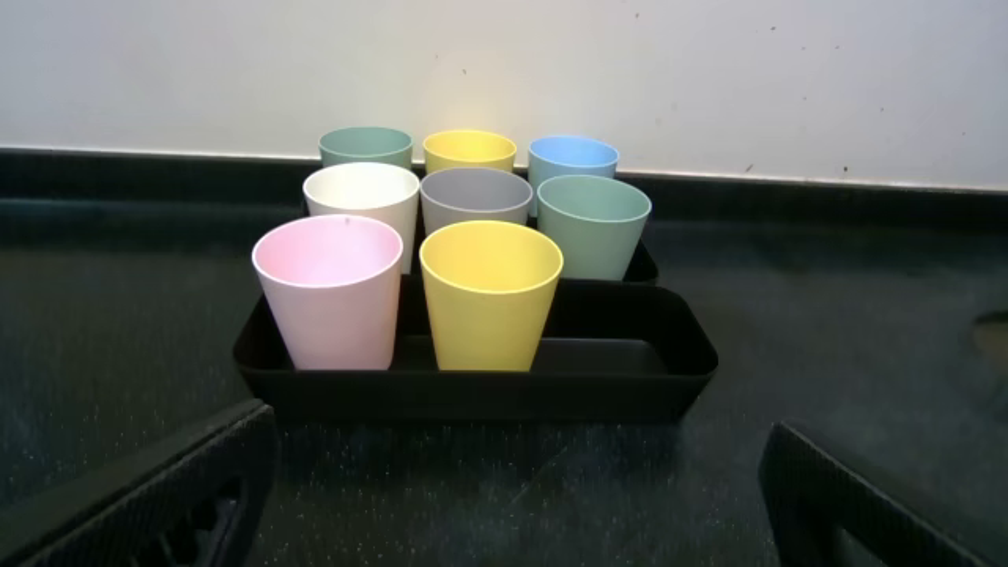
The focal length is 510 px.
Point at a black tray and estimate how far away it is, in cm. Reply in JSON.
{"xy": [630, 386], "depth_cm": 27.2}
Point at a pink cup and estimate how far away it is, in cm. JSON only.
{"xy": [328, 292], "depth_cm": 23.6}
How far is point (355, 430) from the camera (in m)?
0.277
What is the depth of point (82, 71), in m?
0.421
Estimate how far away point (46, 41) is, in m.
0.408
